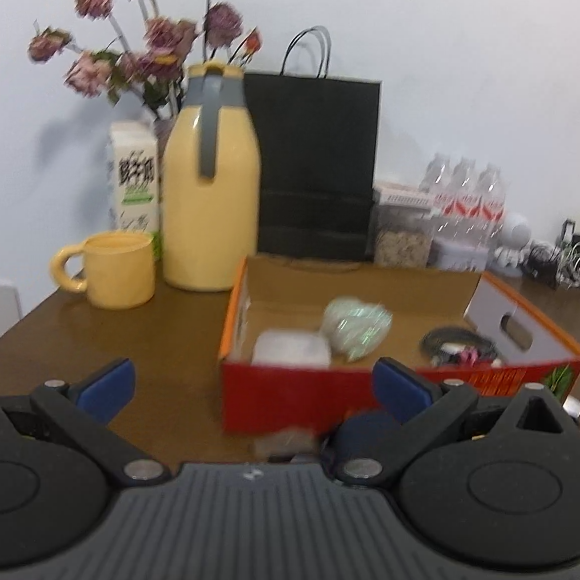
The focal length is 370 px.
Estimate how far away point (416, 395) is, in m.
0.102
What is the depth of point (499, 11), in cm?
53.2
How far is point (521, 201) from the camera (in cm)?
67.7
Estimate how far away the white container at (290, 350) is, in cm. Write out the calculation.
Actual size ≈ 6.4 cm
Edge pixels: (254, 346), (330, 351)
Size in the image = √((330 − 254)² + (351 − 346)²) = 76 px
Depth = focal length × actual size ÷ size in the image = 370 × 6.4 ÷ 76 = 31.2 cm
